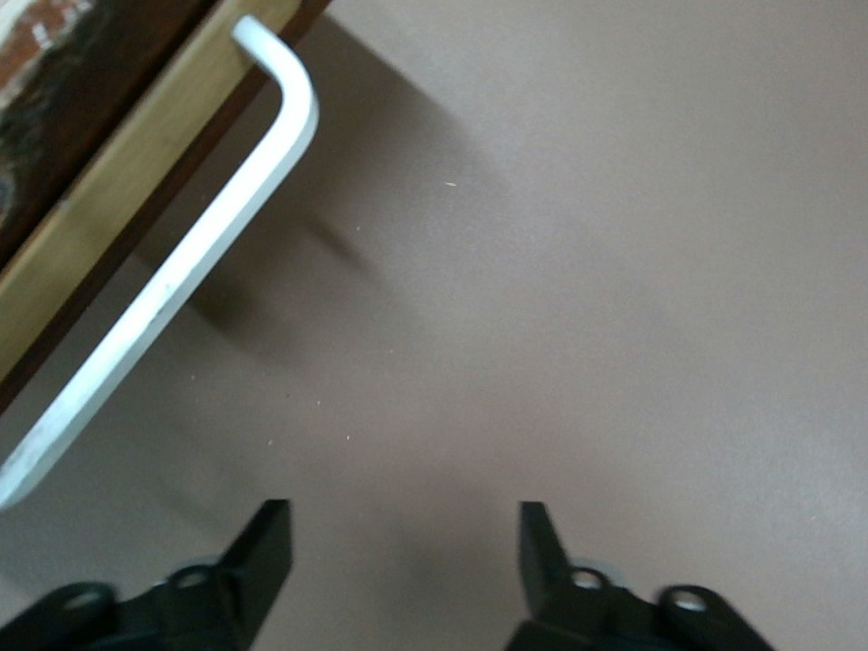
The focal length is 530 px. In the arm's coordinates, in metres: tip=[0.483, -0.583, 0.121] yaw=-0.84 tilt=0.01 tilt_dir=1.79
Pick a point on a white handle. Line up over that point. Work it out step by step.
White handle: at (285, 143)
Where the gripper would land: (422, 421)
Error right in the picture: about -0.030 m
Error up in the picture: about 0.117 m
Picture right, in the arm's axes = (cos(yaw), sin(yaw)) = (cos(-0.84), sin(-0.84)) = (0.667, -0.745)
Picture up, in the arm's axes = (-sin(yaw), cos(yaw)) = (0.745, 0.667)
Move = error right * picture right + error up * picture up = -0.030 * (0.667, -0.745) + 0.117 * (0.745, 0.667) = (0.067, 0.100) m
Goal = tip + move = (0.483, -0.583) + (0.067, 0.100) = (0.550, -0.483) m
Length of the move = sqrt(0.067^2 + 0.100^2) = 0.120 m
Already lined up (within 0.02 m)? 0.120 >= 0.02, so no
